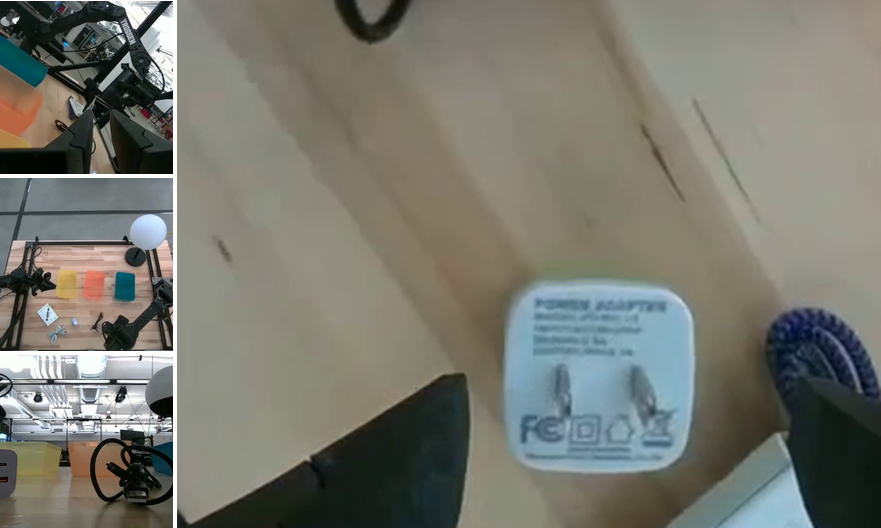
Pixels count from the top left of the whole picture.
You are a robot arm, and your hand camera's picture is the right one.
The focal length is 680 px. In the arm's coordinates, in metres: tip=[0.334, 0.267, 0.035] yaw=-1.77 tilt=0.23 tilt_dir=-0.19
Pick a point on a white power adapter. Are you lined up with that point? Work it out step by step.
White power adapter: pixel (600, 375)
Going straight down, the gripper lands at: (632, 370)
Gap right in the picture ≈ -0.007 m
Gap up in the picture ≈ -0.001 m
Picture right, in the arm's axes = (cos(yaw), sin(yaw)) = (cos(-1.77), sin(-1.77)) = (-0.198, -0.980)
Picture up, in the arm's axes = (-sin(yaw), cos(yaw)) = (0.980, -0.198)
Move = gap right × picture right + gap up × picture up = -0.007 × (-0.198, -0.980) + (-0.001) × (0.980, -0.198) = (0.000, 0.007) m
New position = tip + move = (0.334, 0.267) + (0.000, 0.007) = (0.334, 0.274) m
Distance to move = √(0.000² + 0.007²) = 0.007 m
Lined up (within 0.02 m)? 0.007 < 0.02, so yes
